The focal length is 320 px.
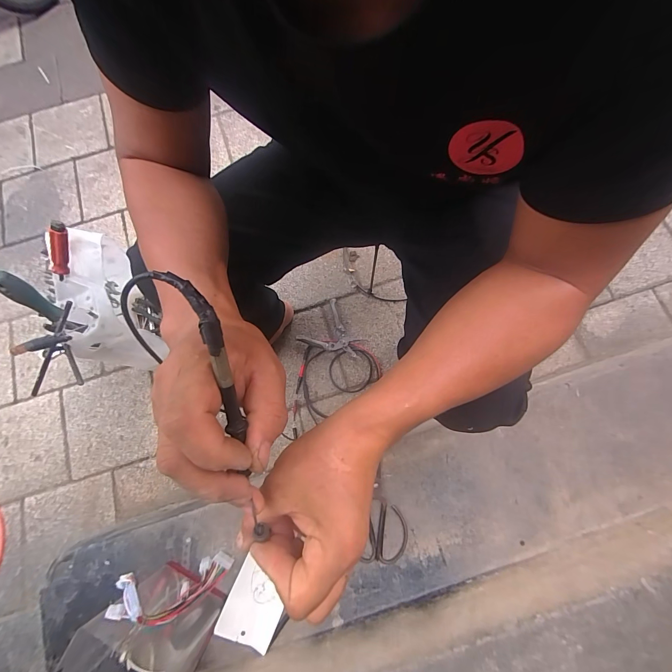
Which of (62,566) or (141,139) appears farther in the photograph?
(62,566)

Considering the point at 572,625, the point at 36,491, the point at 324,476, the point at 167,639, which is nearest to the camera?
the point at 324,476

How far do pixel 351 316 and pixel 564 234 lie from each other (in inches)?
25.45

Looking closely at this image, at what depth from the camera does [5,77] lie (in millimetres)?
1117

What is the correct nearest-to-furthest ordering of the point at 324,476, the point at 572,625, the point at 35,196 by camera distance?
1. the point at 324,476
2. the point at 572,625
3. the point at 35,196

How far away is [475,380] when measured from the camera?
0.854 ft

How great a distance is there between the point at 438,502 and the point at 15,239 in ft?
4.56

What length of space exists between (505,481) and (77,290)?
85.9cm

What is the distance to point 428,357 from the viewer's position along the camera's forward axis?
0.878 ft

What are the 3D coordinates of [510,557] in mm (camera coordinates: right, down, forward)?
(304, 387, 551)

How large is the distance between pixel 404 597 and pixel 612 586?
30.6cm

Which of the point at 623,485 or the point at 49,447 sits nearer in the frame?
the point at 623,485

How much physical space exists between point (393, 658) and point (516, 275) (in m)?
0.54

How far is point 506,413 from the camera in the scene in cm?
34.6

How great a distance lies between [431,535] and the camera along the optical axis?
0.57 metres

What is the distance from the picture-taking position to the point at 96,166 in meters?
1.03

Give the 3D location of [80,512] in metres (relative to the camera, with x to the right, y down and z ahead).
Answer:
(-0.636, 0.438, 0.786)

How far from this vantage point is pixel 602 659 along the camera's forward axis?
16.06 inches

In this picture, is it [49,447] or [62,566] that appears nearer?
[62,566]

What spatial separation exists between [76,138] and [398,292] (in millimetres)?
1183

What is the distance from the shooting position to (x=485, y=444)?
600mm

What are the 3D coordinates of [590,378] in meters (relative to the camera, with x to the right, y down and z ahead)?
(0.497, 0.083, 0.618)

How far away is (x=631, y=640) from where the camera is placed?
0.41 meters
